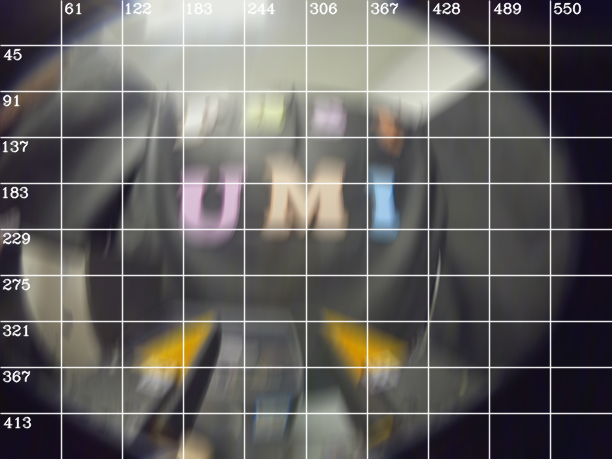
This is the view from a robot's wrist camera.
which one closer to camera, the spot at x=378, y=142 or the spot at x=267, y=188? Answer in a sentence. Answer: That's the spot at x=267, y=188.
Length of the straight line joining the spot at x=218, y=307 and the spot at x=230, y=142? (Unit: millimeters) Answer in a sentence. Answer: I get 618 mm.
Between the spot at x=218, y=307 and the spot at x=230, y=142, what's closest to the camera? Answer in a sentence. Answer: The spot at x=218, y=307 is nearer the lens.
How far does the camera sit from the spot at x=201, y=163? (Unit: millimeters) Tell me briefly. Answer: About 596 mm from the camera.
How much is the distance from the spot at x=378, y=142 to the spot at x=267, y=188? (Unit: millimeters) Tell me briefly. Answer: Close to 508 mm.
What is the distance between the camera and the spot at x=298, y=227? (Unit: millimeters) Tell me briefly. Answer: 606 mm from the camera.
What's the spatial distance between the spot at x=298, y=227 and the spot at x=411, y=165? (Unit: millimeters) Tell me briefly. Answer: approx 575 mm
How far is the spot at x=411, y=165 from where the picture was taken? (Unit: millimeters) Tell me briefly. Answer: Maybe 755 mm.
